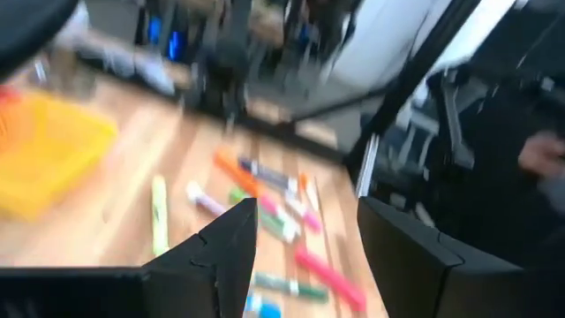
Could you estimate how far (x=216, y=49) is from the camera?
552mm

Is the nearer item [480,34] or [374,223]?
[374,223]

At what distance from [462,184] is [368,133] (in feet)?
1.037

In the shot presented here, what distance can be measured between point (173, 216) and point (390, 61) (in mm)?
4255

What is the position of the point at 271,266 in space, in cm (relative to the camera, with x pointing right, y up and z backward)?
(-1.8, -14.4, -39.3)

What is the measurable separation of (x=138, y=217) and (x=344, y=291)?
29.6 cm

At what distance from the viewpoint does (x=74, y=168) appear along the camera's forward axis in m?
0.321

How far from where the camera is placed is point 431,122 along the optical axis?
1.834 m

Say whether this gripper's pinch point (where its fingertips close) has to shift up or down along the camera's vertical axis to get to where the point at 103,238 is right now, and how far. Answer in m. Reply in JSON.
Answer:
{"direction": "down", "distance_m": 0.068}

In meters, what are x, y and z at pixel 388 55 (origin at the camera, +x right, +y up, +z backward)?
(1.462, 1.491, -3.979)

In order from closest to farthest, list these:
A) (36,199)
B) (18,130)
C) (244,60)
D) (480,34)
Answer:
(36,199) → (18,130) → (244,60) → (480,34)

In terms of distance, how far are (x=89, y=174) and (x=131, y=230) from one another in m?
0.106

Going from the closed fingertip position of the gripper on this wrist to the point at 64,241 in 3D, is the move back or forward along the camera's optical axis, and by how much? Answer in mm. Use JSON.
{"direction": "forward", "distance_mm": 192}

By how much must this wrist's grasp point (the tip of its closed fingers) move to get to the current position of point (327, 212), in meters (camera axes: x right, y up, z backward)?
(0.071, -0.077, -0.434)

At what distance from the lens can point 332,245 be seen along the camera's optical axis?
0.478 m

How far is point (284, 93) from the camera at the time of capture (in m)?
3.335

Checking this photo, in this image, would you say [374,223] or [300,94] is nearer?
[374,223]

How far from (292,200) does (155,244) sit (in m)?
0.251

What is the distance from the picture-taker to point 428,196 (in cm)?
76.4

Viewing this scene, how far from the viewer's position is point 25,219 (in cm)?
30.0

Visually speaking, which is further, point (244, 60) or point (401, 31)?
point (401, 31)

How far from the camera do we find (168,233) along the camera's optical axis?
0.362 m

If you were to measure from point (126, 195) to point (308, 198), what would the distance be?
1.019 ft

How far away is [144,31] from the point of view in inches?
90.56

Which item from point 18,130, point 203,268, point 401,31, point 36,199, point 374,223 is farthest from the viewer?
point 401,31

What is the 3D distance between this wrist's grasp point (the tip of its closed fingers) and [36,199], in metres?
0.306

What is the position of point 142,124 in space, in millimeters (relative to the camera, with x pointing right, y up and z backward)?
(-254, 66, -510)
